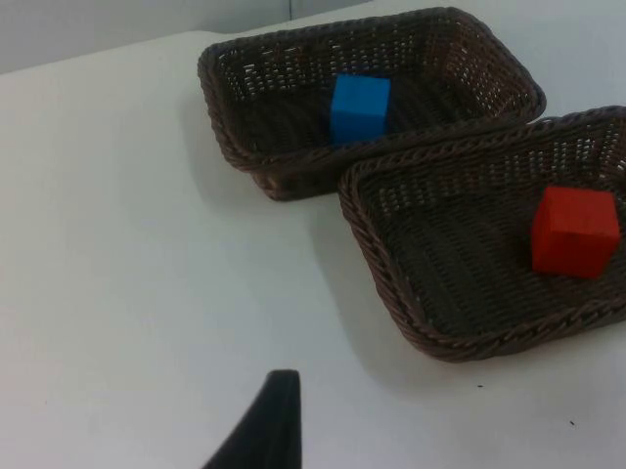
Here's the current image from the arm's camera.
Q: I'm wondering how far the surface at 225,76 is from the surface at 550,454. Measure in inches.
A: 17.0 in
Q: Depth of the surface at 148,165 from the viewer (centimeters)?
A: 58.3 cm
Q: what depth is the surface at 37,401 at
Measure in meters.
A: 0.425 m
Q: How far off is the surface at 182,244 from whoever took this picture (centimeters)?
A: 51.7 cm
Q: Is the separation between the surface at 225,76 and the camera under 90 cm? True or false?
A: true
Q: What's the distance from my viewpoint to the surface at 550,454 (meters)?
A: 0.402 m
